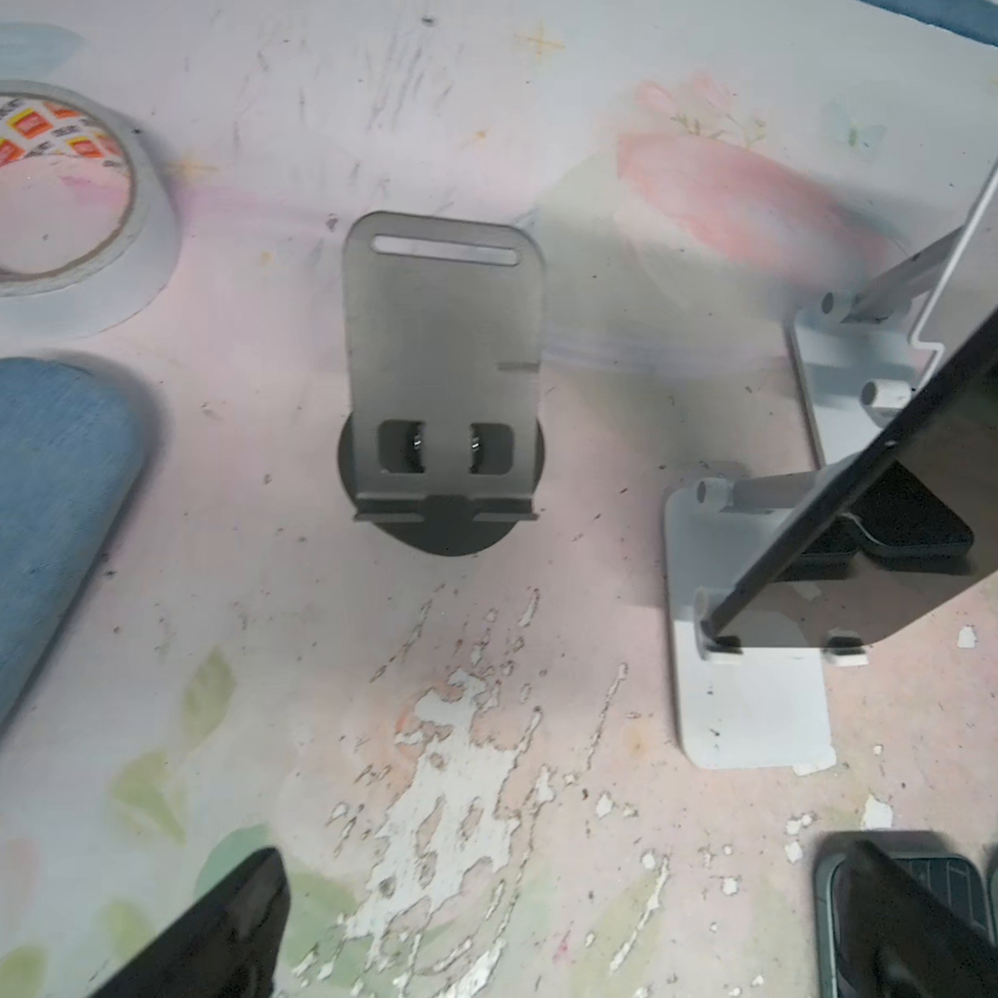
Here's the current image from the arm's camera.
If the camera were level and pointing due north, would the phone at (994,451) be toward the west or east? east
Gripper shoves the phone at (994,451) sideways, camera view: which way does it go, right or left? right
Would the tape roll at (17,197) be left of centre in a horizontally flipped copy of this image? no
